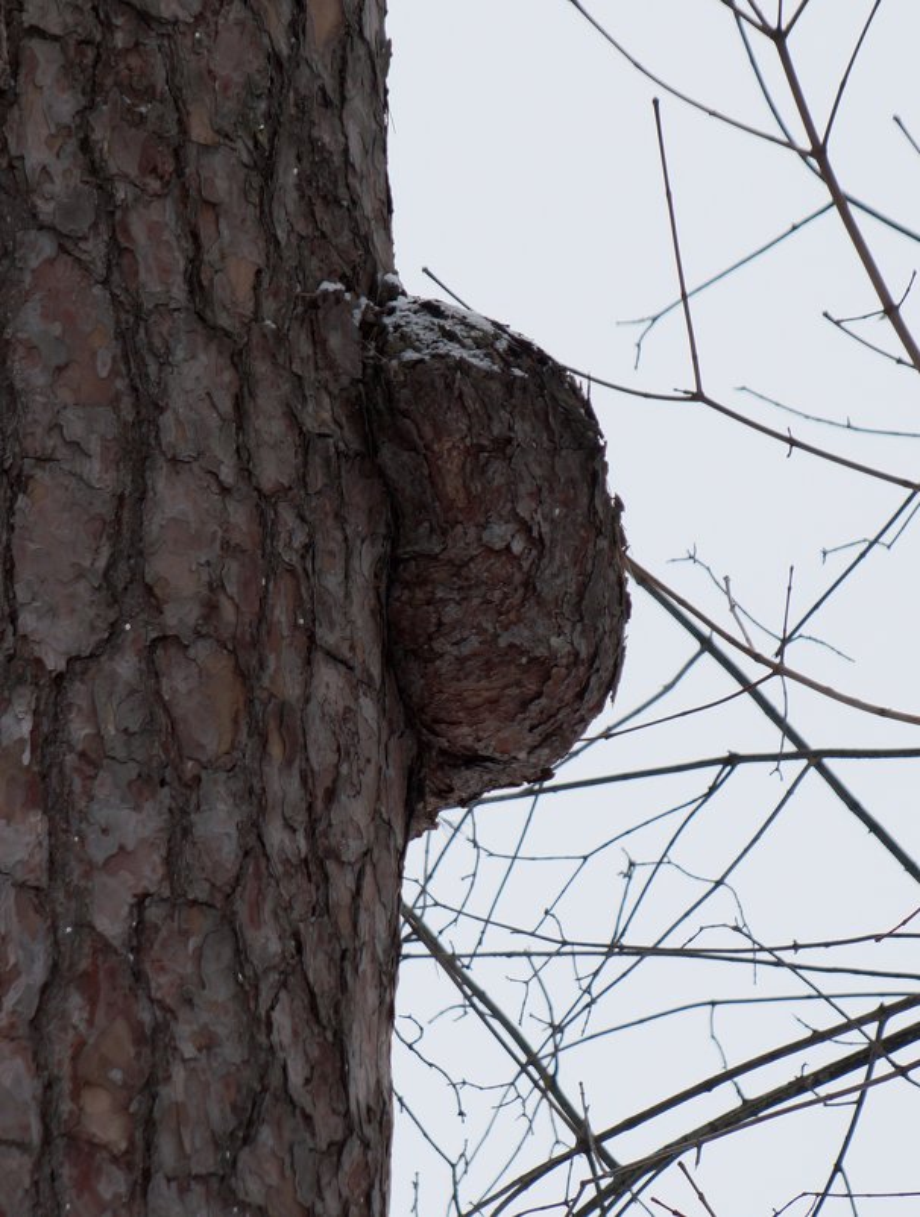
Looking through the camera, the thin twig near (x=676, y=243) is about 49.2 in away.
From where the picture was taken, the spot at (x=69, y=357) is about 38.7 in away.
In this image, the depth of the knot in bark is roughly 42.0 in.
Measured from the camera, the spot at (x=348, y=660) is 40.7 in away.
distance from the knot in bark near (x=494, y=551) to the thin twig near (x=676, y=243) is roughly 11.1 in
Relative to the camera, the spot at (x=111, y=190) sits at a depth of 39.9 in.
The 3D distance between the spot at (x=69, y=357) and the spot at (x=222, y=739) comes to 7.5 in.
